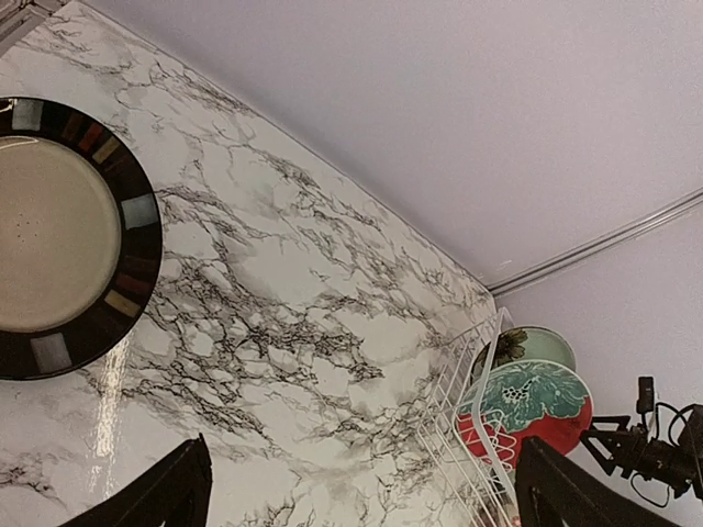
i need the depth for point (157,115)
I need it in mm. Roughly 336 mm.
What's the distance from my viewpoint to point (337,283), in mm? Roughly 470 mm.
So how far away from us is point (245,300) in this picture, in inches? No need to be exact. Roughly 14 in.
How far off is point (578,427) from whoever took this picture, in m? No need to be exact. Roughly 0.47 m.
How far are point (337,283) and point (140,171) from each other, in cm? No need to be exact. Roughly 27 cm.
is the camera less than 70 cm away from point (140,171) Yep.
